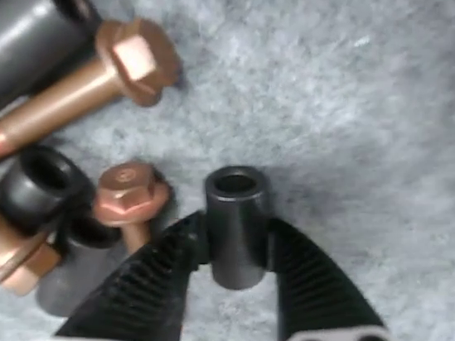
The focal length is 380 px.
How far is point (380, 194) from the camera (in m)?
0.119
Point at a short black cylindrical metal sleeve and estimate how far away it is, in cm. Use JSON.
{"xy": [237, 208], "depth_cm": 10.4}
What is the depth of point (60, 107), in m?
0.099
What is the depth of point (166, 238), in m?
0.112
